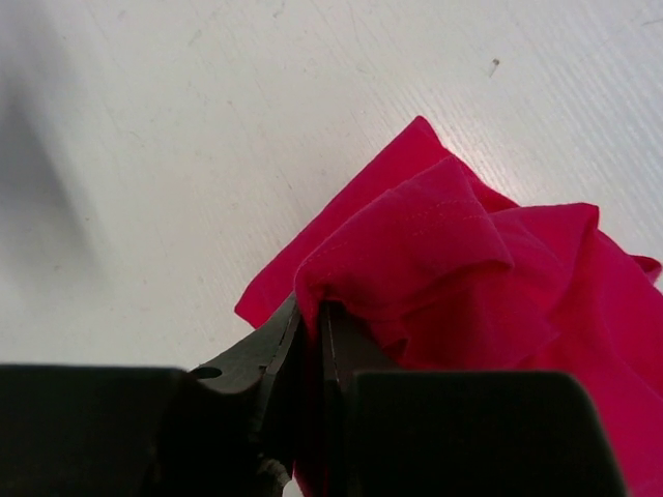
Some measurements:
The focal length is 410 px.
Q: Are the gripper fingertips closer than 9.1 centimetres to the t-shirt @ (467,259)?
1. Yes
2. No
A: 1. Yes
